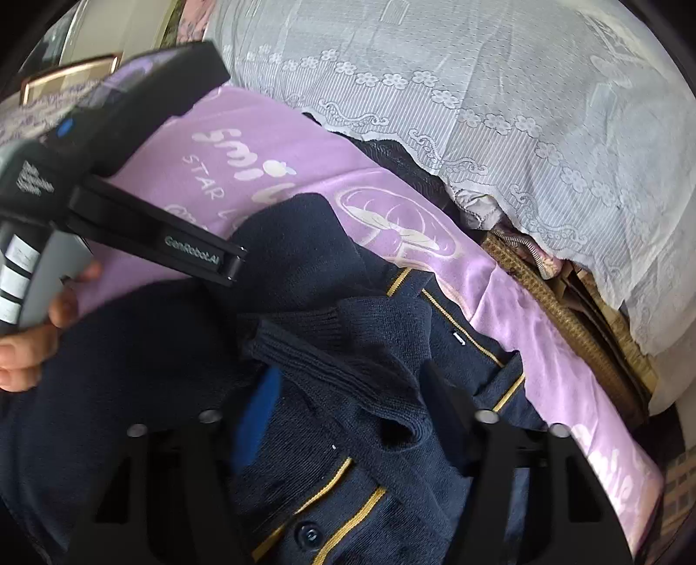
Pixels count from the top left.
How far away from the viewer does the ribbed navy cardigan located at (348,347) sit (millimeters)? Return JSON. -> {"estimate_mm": 131}
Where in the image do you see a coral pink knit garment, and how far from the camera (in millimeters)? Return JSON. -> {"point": null, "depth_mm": null}
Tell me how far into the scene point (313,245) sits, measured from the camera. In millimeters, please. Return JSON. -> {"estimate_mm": 185}
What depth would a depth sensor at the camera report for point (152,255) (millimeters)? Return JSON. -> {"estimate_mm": 83}
